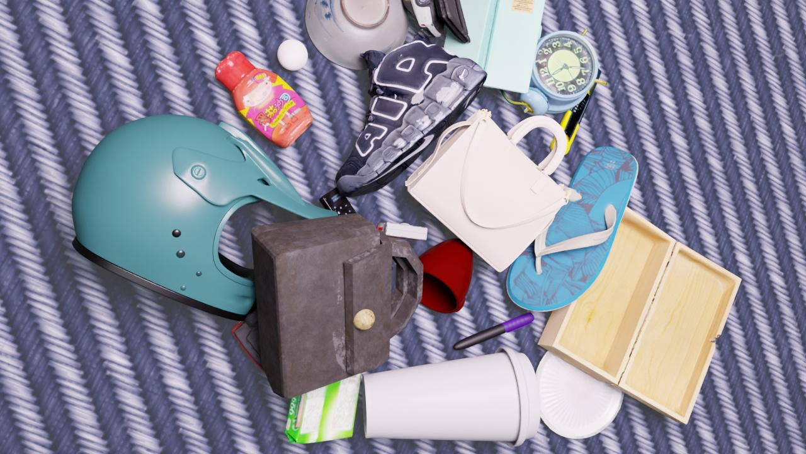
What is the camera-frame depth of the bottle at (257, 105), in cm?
76.1
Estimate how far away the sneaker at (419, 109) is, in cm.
77.5
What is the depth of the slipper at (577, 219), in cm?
84.4
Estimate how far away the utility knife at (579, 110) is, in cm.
90.1
